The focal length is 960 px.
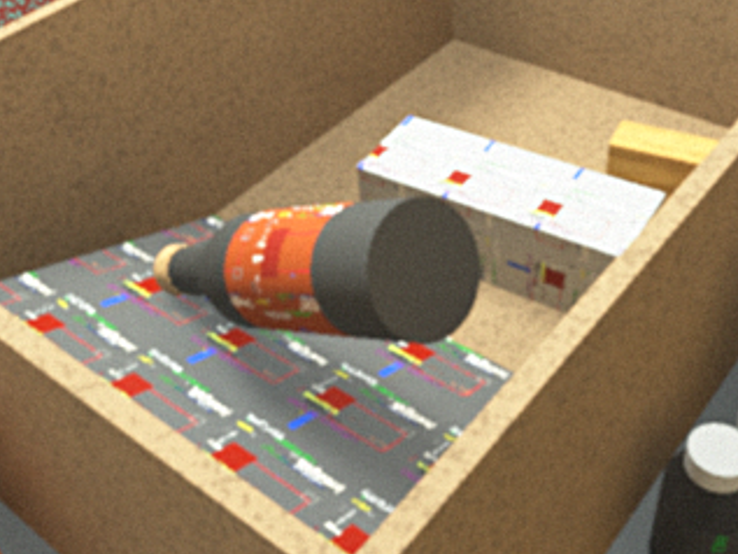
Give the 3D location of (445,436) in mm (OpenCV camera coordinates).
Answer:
(39, 80, 493)

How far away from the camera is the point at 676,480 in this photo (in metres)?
0.477

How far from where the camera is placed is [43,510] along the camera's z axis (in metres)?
0.513

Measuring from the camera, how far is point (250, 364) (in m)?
0.522

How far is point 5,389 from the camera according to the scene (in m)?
0.414

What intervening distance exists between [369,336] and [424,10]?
0.553 metres

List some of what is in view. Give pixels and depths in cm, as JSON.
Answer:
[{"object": "bottle", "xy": [336, 271], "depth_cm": 38.8}]

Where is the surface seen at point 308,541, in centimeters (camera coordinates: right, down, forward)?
(-1.9, 8.1, 29.9)

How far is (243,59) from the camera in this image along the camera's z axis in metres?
0.718

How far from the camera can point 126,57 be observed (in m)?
0.630

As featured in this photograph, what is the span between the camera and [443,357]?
56.0 centimetres

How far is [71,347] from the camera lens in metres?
0.509
